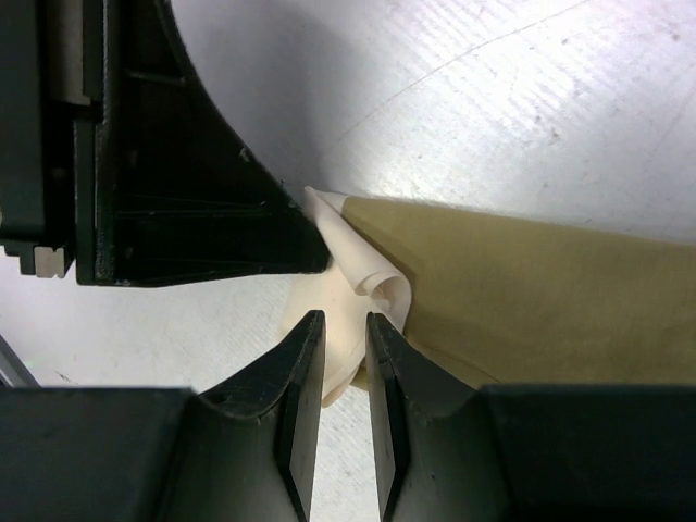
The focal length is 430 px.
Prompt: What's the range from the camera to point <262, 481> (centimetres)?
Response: The distance from the camera to point <262, 481> is 5.7 centimetres.

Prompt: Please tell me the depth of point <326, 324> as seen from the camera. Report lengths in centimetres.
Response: The distance from the camera to point <326, 324> is 19.0 centimetres.

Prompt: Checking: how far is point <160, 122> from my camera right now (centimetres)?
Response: The range from the camera to point <160, 122> is 12.5 centimetres.

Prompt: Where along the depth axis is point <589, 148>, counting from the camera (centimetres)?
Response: In this image, the depth of point <589, 148> is roughly 13.6 centimetres.

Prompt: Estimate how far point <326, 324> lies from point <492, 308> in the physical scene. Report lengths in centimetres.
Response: Measured in 3D, the distance from point <492, 308> to point <326, 324> is 7.1 centimetres.

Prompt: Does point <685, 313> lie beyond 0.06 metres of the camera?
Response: Yes.

